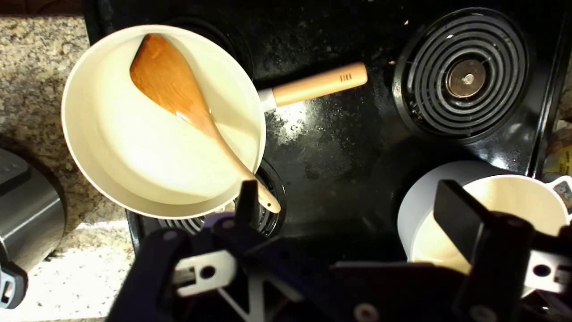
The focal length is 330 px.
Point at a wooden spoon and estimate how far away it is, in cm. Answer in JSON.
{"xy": [159, 70], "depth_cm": 48.2}
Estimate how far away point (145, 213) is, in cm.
51.9
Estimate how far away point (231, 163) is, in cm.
48.9
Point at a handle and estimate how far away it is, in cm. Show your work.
Pixel: (342, 78)
Endpoints: (274, 98), (366, 71)
Size in the image = √((366 − 274)² + (98 − 71)²) = 96 px
Actual size ≈ 13.7 cm
Depth = focal length × actual size / size in the image = 330 × 13.7 / 96 = 47.1 cm
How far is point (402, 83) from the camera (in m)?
0.53
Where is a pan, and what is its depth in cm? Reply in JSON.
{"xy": [152, 163], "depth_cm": 54.4}
